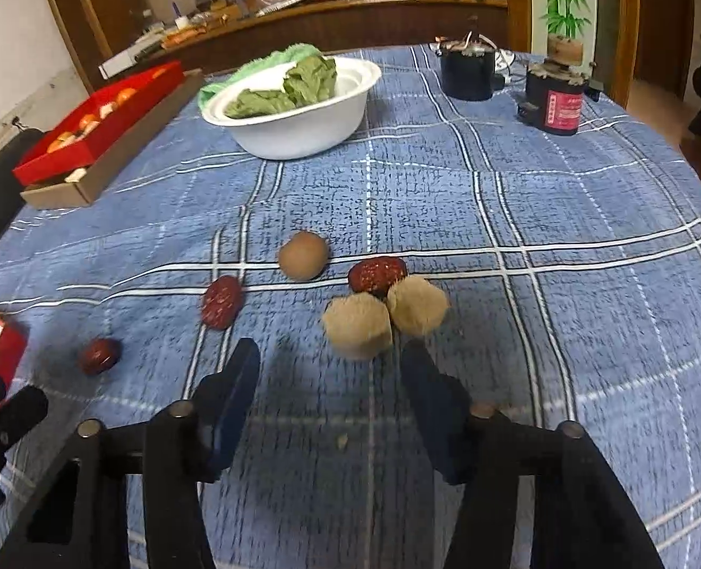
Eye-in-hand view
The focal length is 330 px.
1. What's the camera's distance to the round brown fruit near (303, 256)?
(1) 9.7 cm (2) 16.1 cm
2
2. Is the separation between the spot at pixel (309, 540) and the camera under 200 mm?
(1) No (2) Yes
2
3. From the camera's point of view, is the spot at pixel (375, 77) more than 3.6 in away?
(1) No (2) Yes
2
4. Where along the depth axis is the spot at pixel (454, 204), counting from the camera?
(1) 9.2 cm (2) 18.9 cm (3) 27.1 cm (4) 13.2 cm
2
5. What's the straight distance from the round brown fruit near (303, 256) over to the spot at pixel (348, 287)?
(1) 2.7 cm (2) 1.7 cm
1
